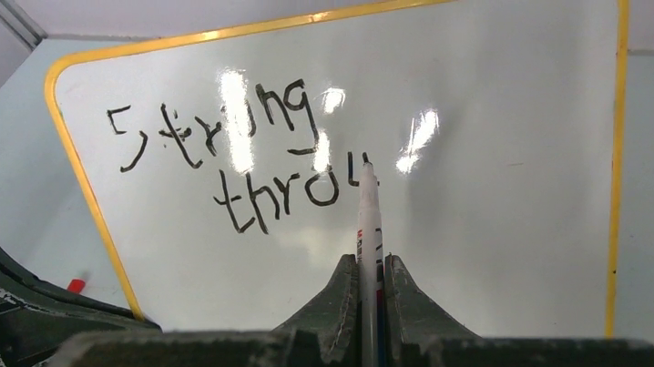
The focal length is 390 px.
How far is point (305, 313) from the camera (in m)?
0.090
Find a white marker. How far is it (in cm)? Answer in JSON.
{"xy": [368, 236], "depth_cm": 13.9}
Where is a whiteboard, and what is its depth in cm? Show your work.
Position in the image: (215, 120)
Opposite edges: (73, 168), (610, 168)
Size in the image = 610 - 73 = 537 px
Physical size ≈ 34.7 cm
Distance from the camera = focal length * physical size / size in the image = 390 * 34.7 / 537 = 25.2 cm
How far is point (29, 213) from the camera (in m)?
0.471
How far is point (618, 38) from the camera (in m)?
0.230
